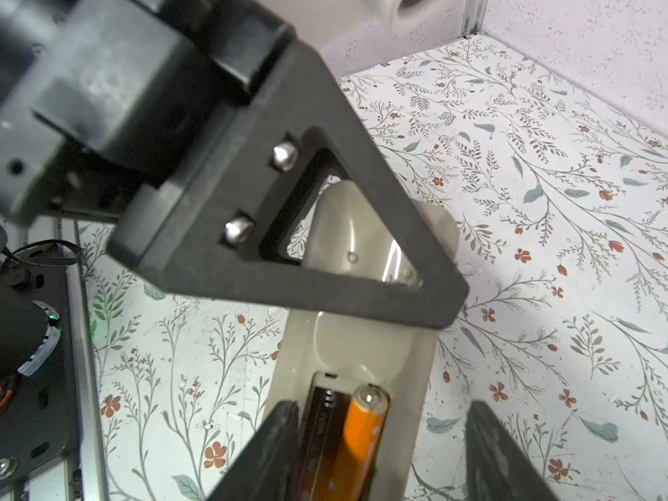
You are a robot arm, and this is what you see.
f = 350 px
Query: the depth at point (551,208) (mm)? Digits only.
Result: 368
Query: For this image, determine the depth of point (172,320). Give it in mm. Digits only.
Result: 334
Query: Does point (93,292) appear closer to the camera than point (435,233) in this picture? True or false?
Result: false
Query: How far does the camera sit from point (301,114) (mm)? Digits only.
Result: 86
Query: Estimate the real-world distance between point (172,320) and point (301,114). Give it in mm. Digits only.
Result: 294
Query: what's the real distance point (497,142) to point (435,233)
Give it in mm. Digits only.
Result: 400
Query: distance from camera to point (361,486) (mm)? Digits only.
Result: 102
